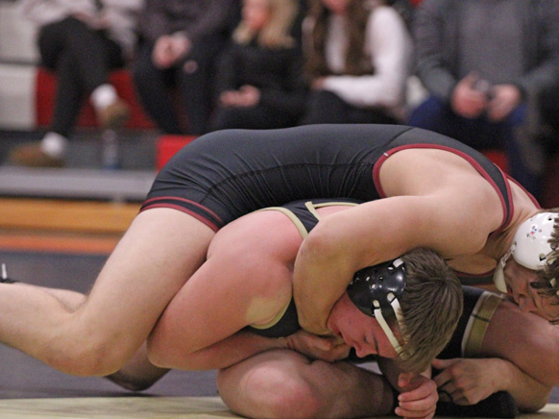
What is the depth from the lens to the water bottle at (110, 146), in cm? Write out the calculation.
Edge pixels: (110, 128), (110, 170)
Physical size across the view: about 26.6 cm
Size in pixels = 170 - 128 = 42 px
Focal length: about 2160 px
Distance from the camera = focal length * physical size / size in pixels = 2160 * 26.6 / 42 = 1368.0 cm
